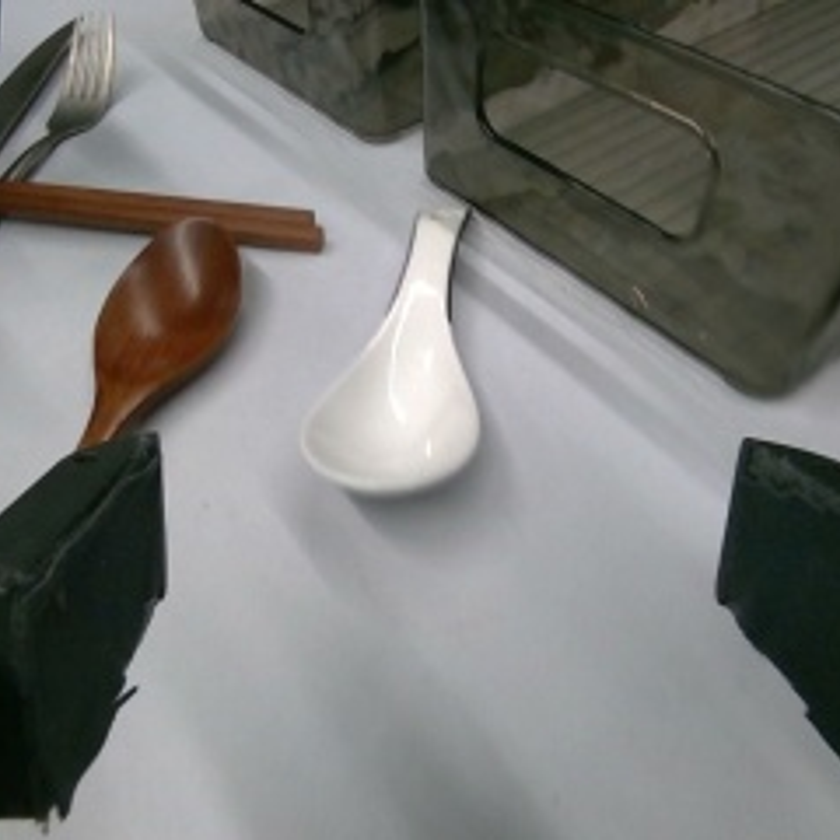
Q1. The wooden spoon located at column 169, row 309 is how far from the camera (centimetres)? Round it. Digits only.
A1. 22

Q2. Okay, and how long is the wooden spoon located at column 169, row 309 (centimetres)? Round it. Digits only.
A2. 6

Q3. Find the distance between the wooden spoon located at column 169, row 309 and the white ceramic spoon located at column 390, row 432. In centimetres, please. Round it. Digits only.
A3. 8

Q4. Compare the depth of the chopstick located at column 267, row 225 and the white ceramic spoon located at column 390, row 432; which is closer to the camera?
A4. white ceramic spoon

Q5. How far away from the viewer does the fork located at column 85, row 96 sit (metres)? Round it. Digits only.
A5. 0.34

